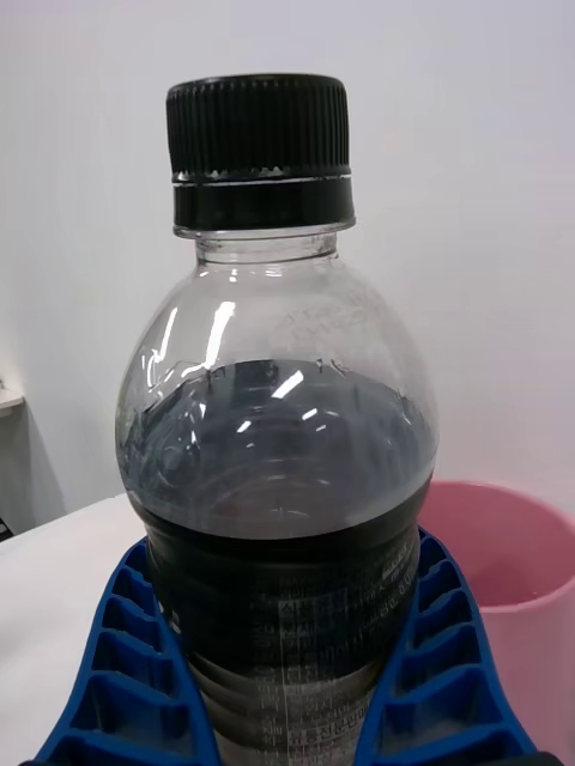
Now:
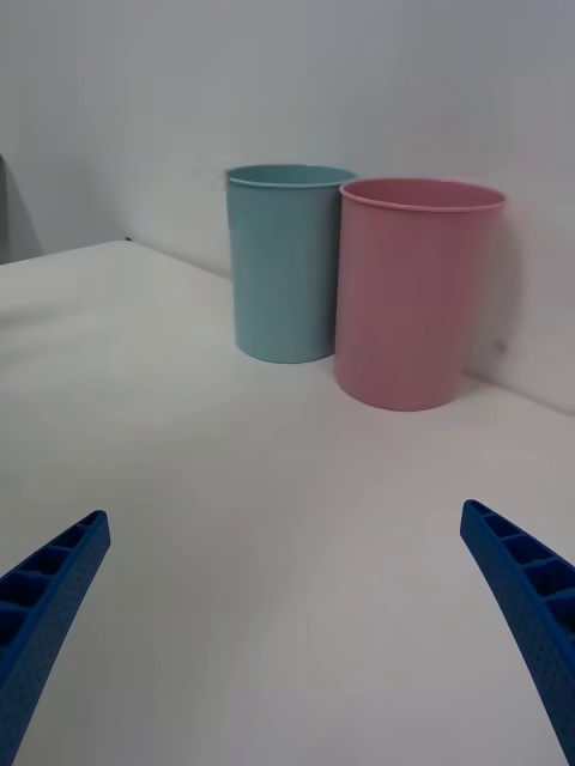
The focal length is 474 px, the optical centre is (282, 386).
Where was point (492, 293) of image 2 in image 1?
out of view
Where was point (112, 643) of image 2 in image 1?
out of view
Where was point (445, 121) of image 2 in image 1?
[466, 417]
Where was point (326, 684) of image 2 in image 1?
out of view
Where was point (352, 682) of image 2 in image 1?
out of view
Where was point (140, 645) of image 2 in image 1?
out of view
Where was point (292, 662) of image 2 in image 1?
out of view
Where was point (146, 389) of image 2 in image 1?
out of view
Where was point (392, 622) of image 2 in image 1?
out of view
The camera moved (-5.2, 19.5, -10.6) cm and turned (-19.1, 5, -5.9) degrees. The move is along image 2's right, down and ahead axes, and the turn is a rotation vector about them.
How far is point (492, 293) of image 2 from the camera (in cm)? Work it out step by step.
Match in image 1: out of view, so can't triangulate
Estimated depth ≈ 54.4 cm
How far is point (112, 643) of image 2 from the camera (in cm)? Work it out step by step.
Match in image 1: out of view, so can't triangulate
Estimated depth ≈ 30.3 cm
